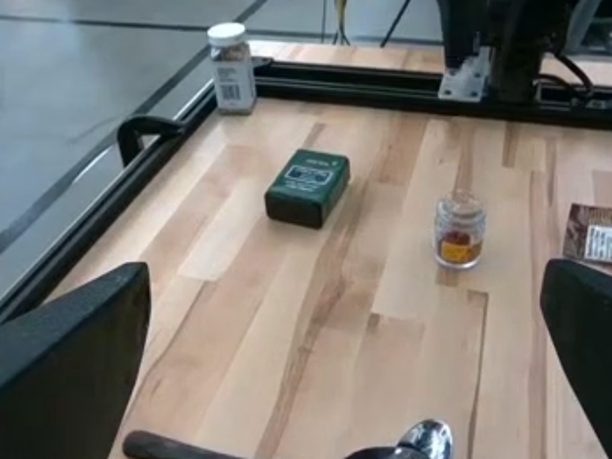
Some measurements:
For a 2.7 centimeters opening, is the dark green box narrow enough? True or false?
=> false
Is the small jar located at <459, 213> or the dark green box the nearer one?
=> small jar
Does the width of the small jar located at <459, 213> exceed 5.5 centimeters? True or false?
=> false
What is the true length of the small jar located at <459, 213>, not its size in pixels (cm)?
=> 6.5
